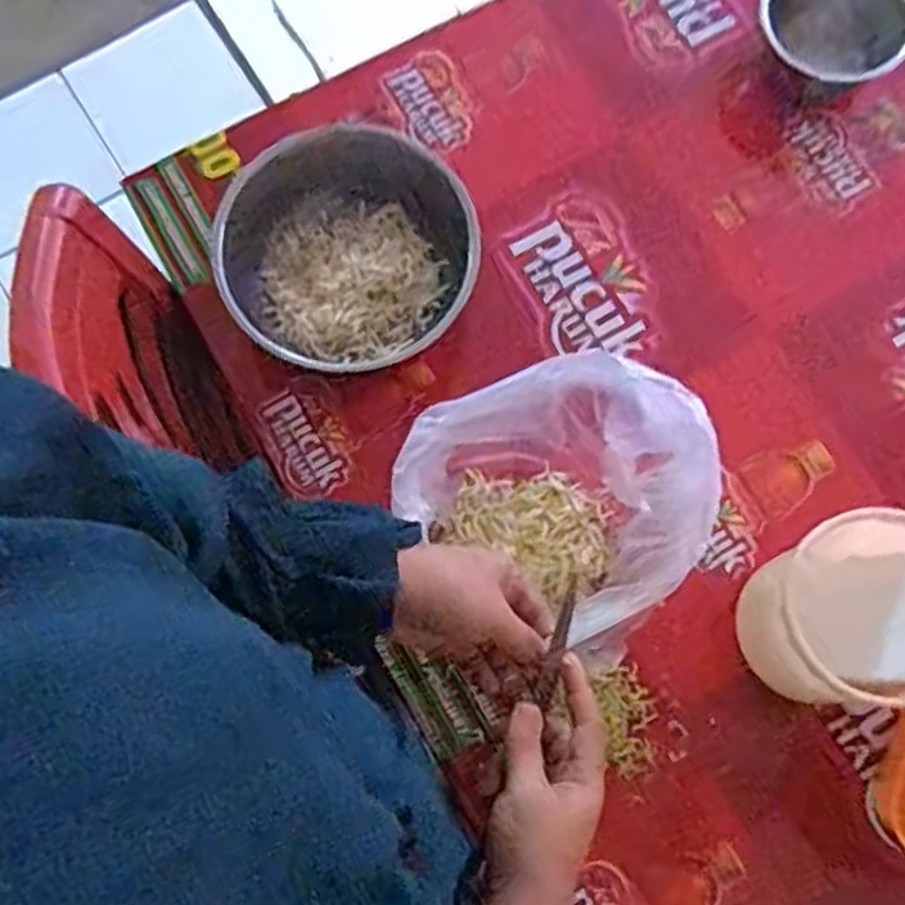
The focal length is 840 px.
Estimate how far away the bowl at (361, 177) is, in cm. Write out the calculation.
Opposite edges: (211, 249), (482, 249)
Actual span ≈ 21.5 cm
Span in pixels = 482 - 211 = 271 px
Distance from the camera = focal length · actual span / span in pixels = 840 · 21.5 / 271 = 66.6 cm
